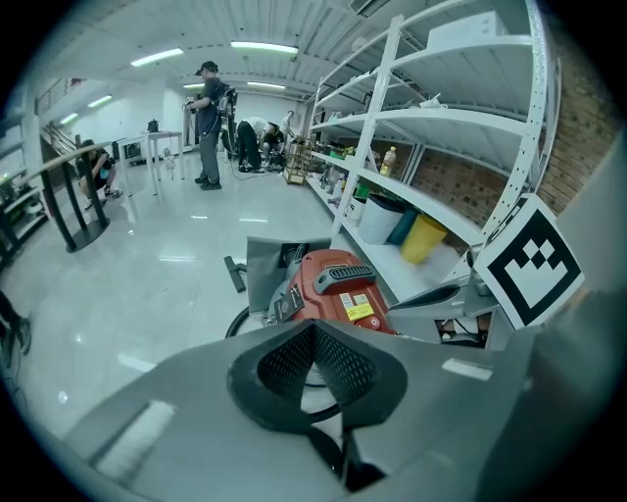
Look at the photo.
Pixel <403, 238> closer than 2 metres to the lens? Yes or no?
yes
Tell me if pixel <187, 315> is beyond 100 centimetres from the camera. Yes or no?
no
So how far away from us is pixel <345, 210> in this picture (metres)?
1.18 metres, roughly.
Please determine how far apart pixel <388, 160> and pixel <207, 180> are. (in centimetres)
My estimate is 215 centimetres.
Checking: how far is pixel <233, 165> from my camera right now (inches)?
Estimated at 117 inches.
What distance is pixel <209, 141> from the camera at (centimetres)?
I'd say 126 centimetres.
